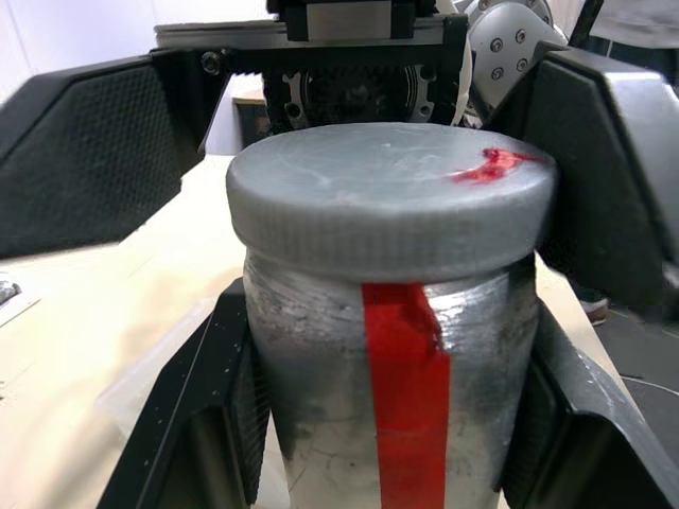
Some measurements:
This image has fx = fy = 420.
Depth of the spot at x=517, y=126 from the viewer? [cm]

About 7.8 cm.

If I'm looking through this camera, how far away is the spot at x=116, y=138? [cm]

About 6.6 cm.

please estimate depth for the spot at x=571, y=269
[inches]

About 2.3 in.

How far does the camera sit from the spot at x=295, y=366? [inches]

About 2.4 in.

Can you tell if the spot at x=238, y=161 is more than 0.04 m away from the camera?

Yes.

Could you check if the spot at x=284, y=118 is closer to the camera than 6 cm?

No.

